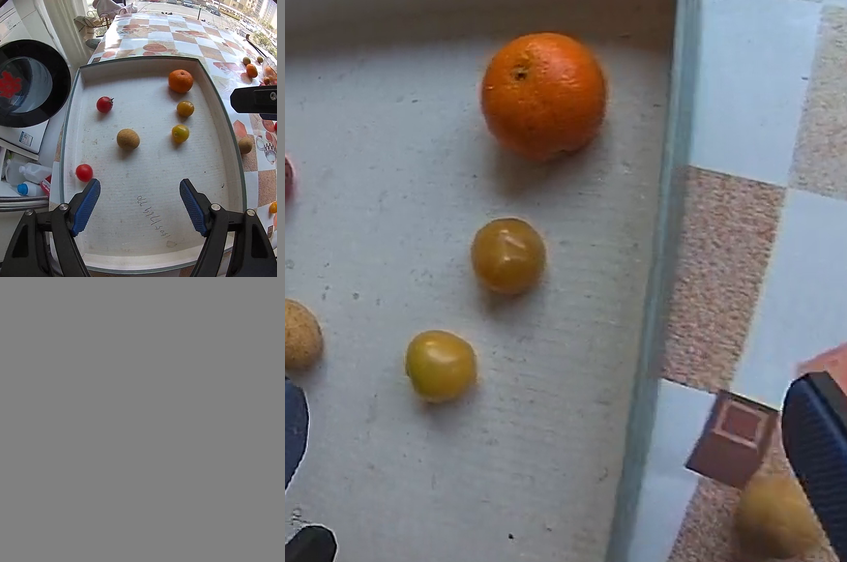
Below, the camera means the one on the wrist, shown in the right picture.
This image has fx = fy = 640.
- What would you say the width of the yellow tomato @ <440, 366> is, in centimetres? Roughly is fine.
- ~2 centimetres
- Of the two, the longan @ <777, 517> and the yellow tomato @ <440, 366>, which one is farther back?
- the yellow tomato
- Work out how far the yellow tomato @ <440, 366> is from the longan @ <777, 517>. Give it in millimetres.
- ~104 millimetres
